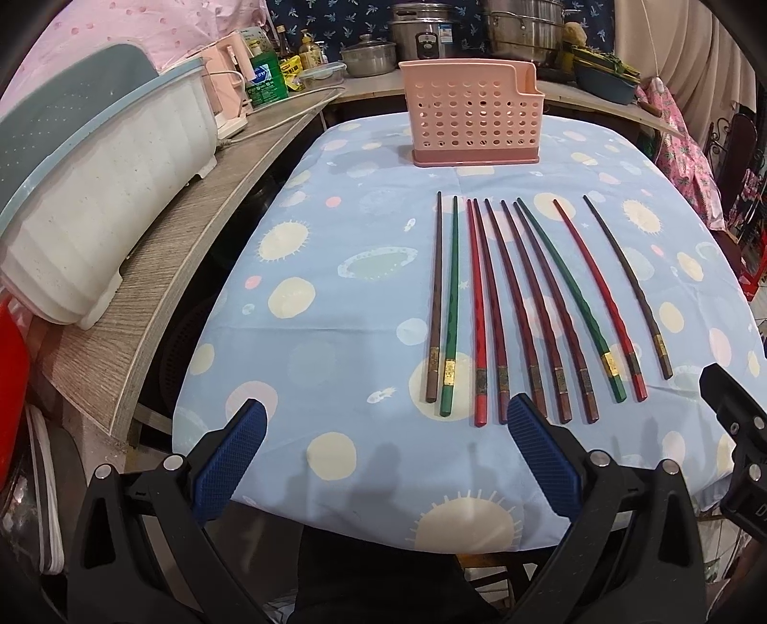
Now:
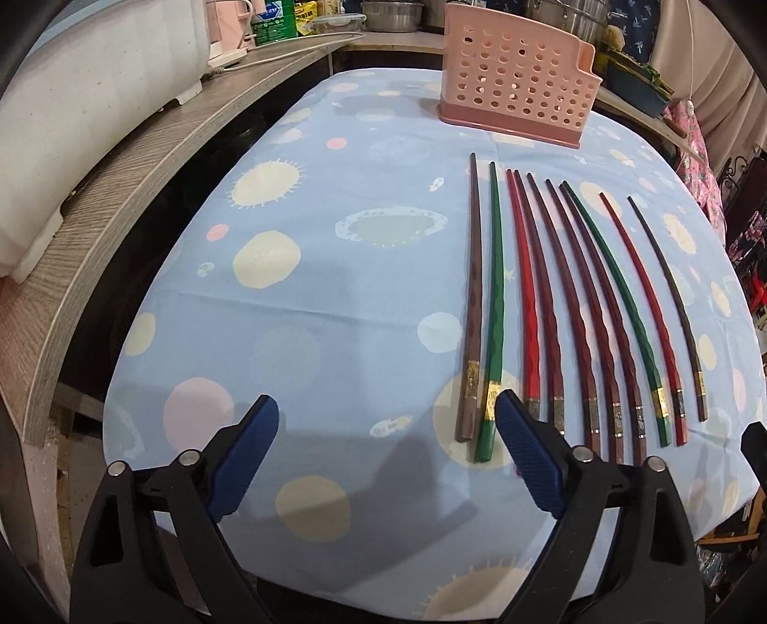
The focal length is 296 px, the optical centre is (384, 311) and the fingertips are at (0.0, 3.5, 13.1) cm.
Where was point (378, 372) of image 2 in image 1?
[372, 362]
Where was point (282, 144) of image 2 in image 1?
[291, 206]
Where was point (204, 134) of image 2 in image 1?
[231, 207]
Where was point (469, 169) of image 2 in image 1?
[435, 206]
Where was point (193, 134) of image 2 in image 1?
[223, 209]
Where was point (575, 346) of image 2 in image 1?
[520, 329]
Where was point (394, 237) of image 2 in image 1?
[379, 271]
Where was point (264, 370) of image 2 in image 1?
[296, 370]
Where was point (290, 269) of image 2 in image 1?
[309, 302]
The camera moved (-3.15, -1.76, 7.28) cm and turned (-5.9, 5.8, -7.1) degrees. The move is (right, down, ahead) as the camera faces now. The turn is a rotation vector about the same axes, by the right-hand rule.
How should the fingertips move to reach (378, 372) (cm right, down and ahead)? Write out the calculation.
In image 1: (372, 362)
Lens distortion: small
With the camera's turn undone = (372, 362) rotated by (5.9, -5.8, 7.1) degrees = (338, 328)
Shift in y = 328 − 372 = -44 px
Pixels from centre = 328 − 311 = 17 px
Depth = (focal length × move down − pixels from centre × move ahead) ÷ shift = (296 × (-1.76) − 17 × 7.28) ÷ (-44) = (-520.96 − 123.76) ÷ (-44) = -644.72 ÷ (-44) = 14.7 cm
Right of the camera = (x − centre x) × depth ÷ focal length = (378 − 384) × 14.7 ÷ 296 = -0.3 cm
Down from the camera = (y − centre y) × depth ÷ focal length = (372 − 311) × 14.7 ÷ 296 = 3.0 cm
From the fingertips = (right, down, depth) − fingertips = (-0.3, 3.0, 14.7) − (0.0, 3.5, 13.1) = (-0.3, -0.5, 1.6) cm
Would the fingertips close on that exact spot? no
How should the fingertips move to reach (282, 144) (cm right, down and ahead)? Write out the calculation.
In image 1: (291, 206)
Lens distortion: too large to triangulate
Depth ≈ 25.7 cm
Right of the camera ≈ -10.6 cm
Down from the camera ≈ -17.2 cm
From the fingertips = (right, down, depth) − fingertips = (-10.6, -17.2, 25.7) − (0.0, 3.5, 13.1) = (-10.6, -20.7, 12.6) cm
Would the fingertips close on that exact spot? no
